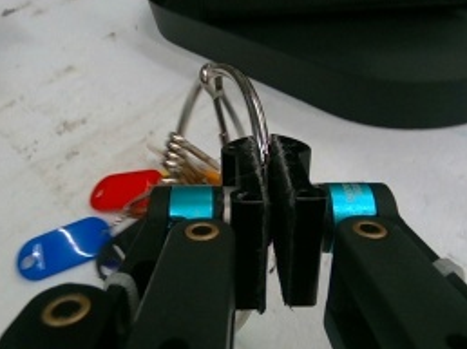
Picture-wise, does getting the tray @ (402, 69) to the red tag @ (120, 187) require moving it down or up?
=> down
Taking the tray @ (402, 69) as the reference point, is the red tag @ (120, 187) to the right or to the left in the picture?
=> left
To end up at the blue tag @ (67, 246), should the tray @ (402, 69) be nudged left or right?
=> left
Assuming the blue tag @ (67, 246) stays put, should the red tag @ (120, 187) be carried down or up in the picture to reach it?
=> down
